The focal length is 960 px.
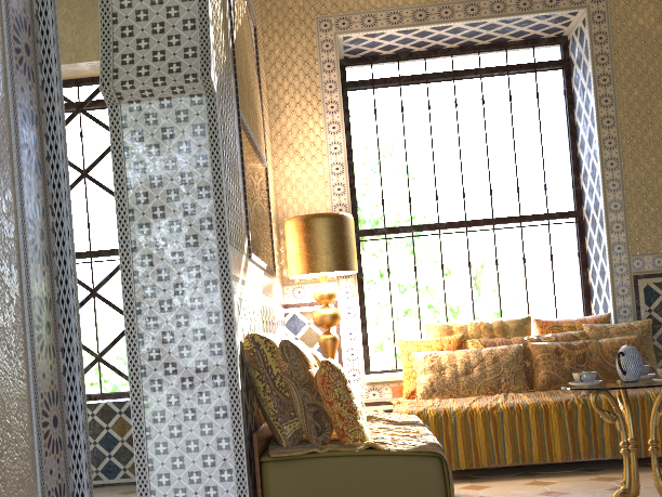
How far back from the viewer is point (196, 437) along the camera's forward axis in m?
5.90

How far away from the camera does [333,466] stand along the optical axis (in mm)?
6233

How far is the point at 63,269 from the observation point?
8.26ft

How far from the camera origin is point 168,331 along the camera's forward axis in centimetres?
597

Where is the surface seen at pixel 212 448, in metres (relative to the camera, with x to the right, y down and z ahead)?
(-0.74, 1.25, 5.89)

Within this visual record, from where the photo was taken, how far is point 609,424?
9.44 metres

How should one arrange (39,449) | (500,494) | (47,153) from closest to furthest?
1. (39,449)
2. (47,153)
3. (500,494)

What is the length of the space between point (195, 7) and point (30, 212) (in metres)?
4.05

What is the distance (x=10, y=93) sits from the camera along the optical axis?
228 centimetres

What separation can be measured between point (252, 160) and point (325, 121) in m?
1.84

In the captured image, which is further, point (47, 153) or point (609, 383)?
point (609, 383)

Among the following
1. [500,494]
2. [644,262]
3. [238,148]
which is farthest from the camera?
[644,262]

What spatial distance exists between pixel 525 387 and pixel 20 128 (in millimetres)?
8428

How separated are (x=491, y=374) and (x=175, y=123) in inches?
205

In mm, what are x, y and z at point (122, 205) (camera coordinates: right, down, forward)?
(-1318, -274, 6028)

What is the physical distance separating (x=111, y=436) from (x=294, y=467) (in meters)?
5.23

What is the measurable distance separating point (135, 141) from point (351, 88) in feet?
21.1

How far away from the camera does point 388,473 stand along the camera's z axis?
622 centimetres

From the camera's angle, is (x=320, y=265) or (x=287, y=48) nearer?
(x=320, y=265)

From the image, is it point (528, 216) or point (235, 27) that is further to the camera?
point (528, 216)

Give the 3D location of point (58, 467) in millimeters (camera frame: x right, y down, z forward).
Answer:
(-684, 548, 2341)

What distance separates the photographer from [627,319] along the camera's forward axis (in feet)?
35.6

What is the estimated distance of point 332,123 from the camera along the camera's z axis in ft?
36.6
